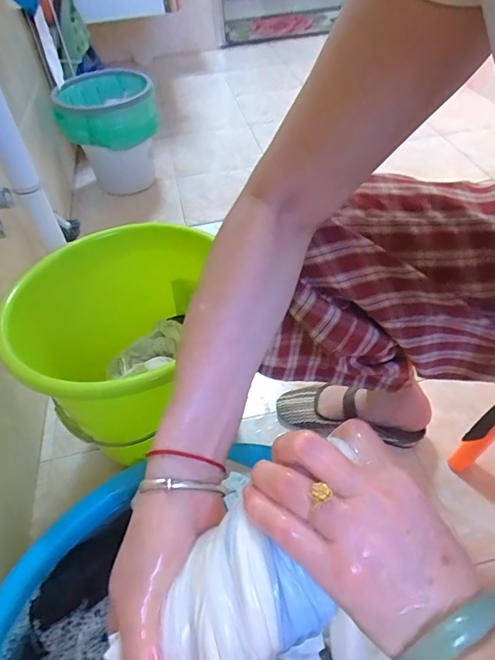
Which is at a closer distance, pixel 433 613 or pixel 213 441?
pixel 433 613

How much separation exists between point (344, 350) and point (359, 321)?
36 mm

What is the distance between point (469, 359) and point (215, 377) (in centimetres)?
32.8

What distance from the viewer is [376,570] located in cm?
19.8

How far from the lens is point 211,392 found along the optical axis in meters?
0.281

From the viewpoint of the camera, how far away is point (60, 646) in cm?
42.5

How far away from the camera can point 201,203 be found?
4.007ft

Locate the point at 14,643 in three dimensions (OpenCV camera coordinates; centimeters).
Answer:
(-23.5, 31.6, 43.0)

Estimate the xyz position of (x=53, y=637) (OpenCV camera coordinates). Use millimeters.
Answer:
(-195, 309, 429)

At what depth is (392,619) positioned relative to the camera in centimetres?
20.0

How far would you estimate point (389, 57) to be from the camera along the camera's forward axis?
23.1cm

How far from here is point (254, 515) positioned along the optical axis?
22.3 centimetres

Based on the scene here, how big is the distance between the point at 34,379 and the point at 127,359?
0.249 meters

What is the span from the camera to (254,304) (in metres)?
0.300

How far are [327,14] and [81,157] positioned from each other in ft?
6.187

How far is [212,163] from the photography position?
1368mm

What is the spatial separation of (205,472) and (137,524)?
0.160 feet

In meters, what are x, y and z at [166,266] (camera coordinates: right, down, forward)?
(-0.133, -0.103, 0.695)

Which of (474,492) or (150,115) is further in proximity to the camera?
(150,115)

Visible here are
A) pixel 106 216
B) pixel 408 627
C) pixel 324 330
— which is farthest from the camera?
pixel 106 216

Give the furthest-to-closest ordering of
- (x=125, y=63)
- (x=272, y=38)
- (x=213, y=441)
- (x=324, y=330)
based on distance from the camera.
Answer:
(x=272, y=38) → (x=125, y=63) → (x=324, y=330) → (x=213, y=441)

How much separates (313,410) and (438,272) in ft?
1.224
